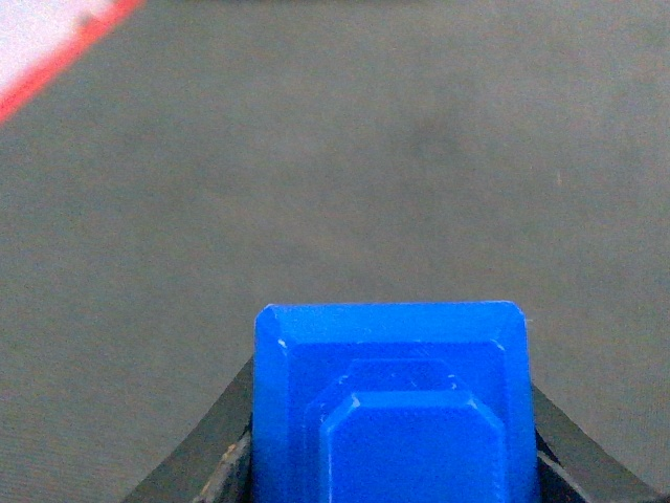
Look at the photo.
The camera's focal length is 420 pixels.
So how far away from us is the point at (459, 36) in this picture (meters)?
approx. 0.57 m
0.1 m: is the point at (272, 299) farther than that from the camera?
yep
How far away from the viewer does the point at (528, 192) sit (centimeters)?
approx. 38 cm
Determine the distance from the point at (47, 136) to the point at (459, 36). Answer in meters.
approx. 0.52 m
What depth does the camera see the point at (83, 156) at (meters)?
approx. 0.45 m
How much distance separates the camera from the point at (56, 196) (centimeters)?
approx. 41 cm
